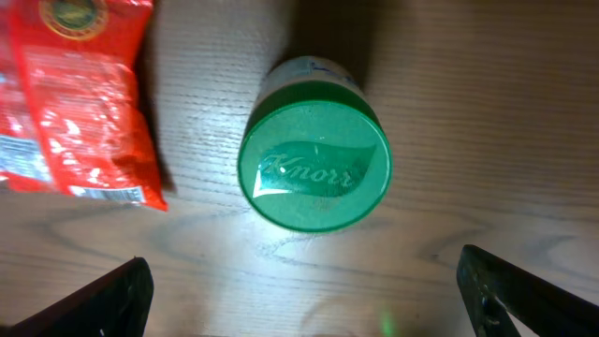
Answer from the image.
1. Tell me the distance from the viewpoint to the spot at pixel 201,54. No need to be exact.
around 0.18 m
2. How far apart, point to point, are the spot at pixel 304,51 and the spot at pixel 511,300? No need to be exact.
around 0.16 m
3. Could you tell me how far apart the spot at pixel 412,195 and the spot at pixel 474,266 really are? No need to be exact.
around 0.15 m
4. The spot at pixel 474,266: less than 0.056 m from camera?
no
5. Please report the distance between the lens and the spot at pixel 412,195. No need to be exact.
around 0.23 m
